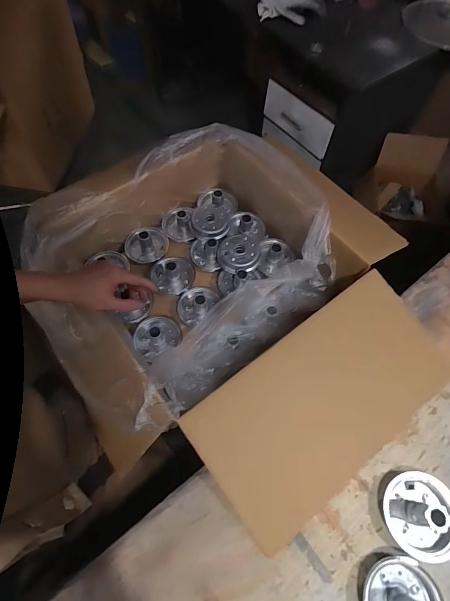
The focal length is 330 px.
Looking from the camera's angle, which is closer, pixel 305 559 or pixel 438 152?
pixel 305 559

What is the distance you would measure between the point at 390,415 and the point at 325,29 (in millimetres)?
1127

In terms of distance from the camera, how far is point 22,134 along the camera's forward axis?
0.96 m

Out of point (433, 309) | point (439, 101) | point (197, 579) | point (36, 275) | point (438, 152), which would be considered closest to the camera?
point (197, 579)

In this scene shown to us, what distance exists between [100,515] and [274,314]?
1.496 feet

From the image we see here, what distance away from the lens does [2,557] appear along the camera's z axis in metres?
0.22

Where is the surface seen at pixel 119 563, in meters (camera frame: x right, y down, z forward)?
(-0.135, 0.336, 0.427)

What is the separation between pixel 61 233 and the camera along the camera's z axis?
592 millimetres

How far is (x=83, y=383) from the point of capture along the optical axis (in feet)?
1.76

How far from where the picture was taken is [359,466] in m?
0.48

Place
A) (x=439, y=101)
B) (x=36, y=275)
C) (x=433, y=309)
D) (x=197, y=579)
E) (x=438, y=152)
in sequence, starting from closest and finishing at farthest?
(x=197, y=579) → (x=36, y=275) → (x=433, y=309) → (x=439, y=101) → (x=438, y=152)

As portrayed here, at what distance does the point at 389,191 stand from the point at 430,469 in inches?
46.74

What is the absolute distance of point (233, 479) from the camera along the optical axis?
45.8 cm

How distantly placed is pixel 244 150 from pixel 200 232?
19.2 centimetres

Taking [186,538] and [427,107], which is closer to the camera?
[186,538]

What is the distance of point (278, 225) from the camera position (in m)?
0.79

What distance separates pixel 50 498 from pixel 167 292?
1.458 ft

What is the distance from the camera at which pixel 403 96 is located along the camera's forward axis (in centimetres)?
107.7

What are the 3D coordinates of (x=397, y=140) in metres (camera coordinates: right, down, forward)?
(0.634, -0.588, 1.226)

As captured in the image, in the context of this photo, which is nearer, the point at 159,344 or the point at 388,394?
the point at 388,394

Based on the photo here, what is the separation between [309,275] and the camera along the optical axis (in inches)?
24.87

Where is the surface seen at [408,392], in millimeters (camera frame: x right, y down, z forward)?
(281, 141, 512)

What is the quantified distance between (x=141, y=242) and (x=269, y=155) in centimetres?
32.9
